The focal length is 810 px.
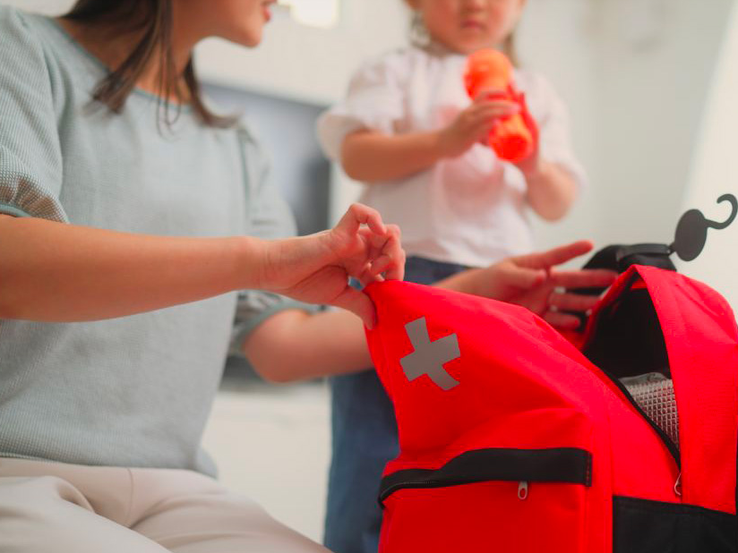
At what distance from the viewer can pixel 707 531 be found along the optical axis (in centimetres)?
55

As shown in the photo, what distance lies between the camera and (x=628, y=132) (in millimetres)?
2853

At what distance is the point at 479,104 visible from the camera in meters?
0.96

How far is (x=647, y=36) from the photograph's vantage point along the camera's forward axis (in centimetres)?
283

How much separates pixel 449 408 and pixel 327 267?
0.17 metres

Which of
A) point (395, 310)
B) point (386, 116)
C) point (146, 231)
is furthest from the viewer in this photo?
point (386, 116)

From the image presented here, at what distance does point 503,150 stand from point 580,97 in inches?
86.3

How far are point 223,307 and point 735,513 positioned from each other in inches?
22.5

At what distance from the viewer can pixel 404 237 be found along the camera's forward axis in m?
1.05

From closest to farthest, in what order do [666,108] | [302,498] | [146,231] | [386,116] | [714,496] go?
[714,496] < [146,231] < [386,116] < [302,498] < [666,108]

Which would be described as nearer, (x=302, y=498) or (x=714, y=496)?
(x=714, y=496)

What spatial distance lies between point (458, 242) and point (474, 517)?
0.50 meters

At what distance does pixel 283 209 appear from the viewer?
3.56ft

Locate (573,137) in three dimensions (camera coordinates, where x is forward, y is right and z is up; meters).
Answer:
(2.99, 0.75, 0.51)

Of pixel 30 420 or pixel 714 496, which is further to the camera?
pixel 30 420

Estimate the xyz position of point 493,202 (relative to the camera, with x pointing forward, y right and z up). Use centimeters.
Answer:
(109, 17, 10)

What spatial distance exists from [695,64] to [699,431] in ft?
7.47

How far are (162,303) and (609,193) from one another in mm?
2467

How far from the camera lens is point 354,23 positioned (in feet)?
8.77

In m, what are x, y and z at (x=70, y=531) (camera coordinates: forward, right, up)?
(0.56, -0.21, -0.18)

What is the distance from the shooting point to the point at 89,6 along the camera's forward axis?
36.4 inches

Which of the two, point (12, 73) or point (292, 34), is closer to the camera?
point (12, 73)

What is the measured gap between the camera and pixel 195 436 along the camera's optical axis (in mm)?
858
